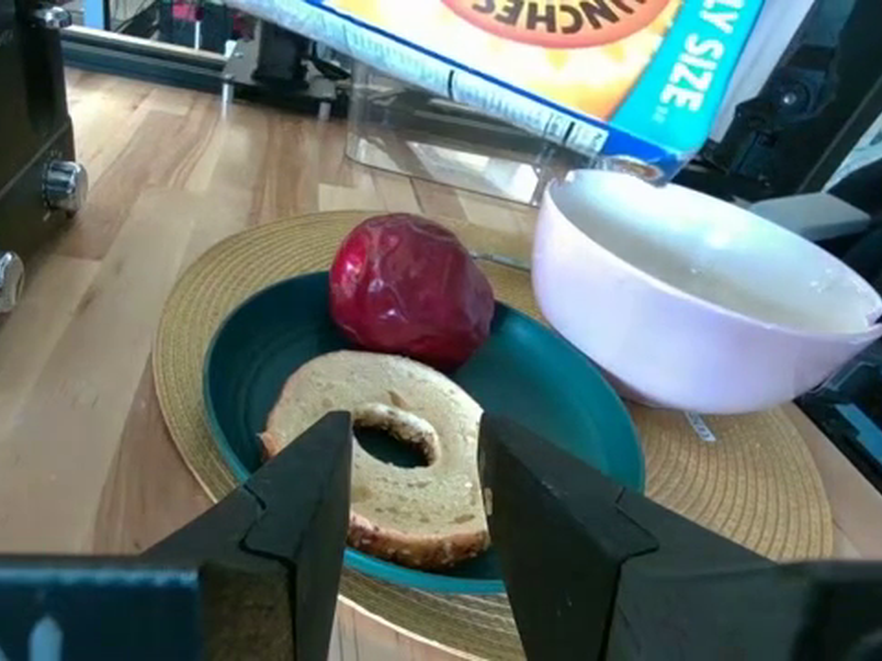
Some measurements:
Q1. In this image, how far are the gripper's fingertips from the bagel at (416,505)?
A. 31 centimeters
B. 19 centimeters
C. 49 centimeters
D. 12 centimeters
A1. D

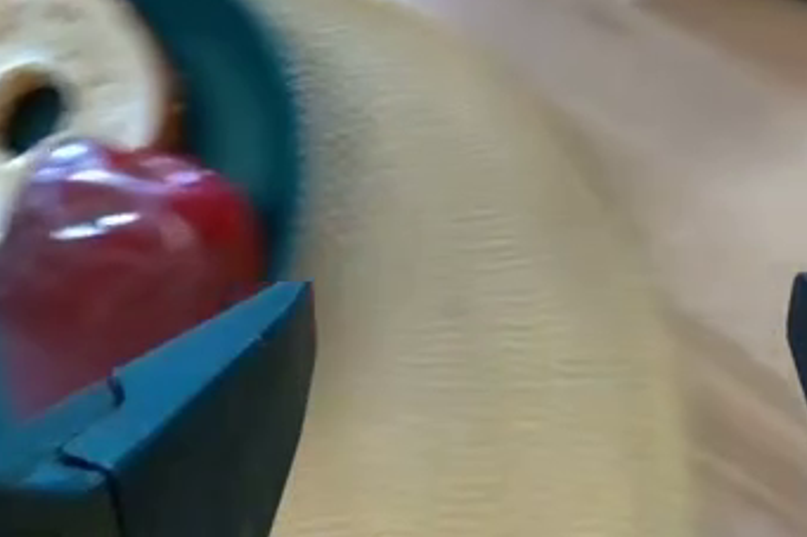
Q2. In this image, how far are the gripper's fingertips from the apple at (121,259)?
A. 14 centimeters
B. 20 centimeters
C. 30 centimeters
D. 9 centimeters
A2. A

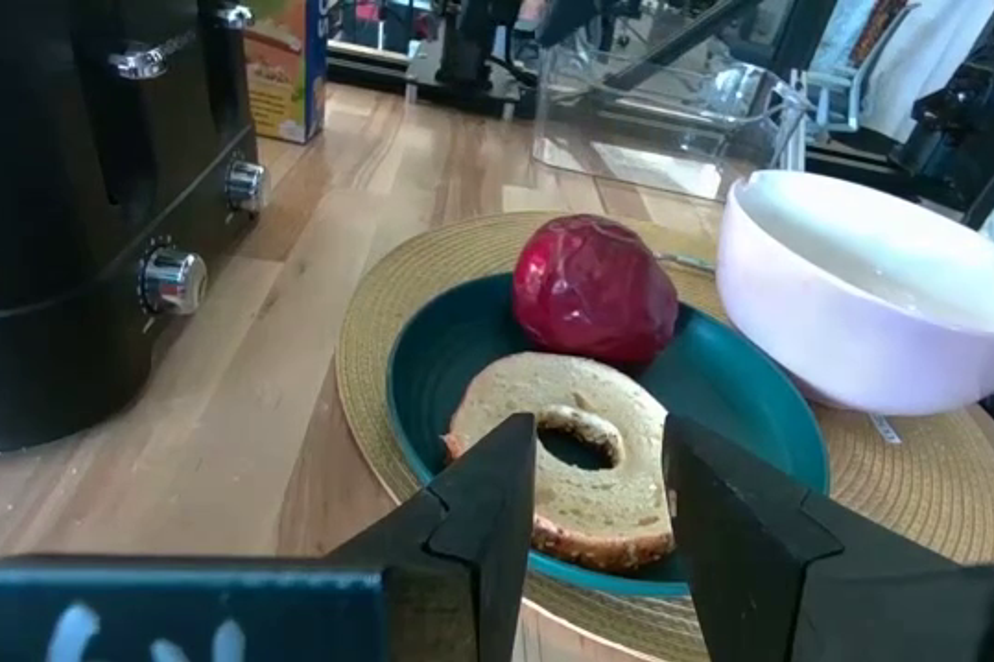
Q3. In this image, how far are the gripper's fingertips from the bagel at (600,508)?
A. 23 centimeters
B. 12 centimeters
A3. B

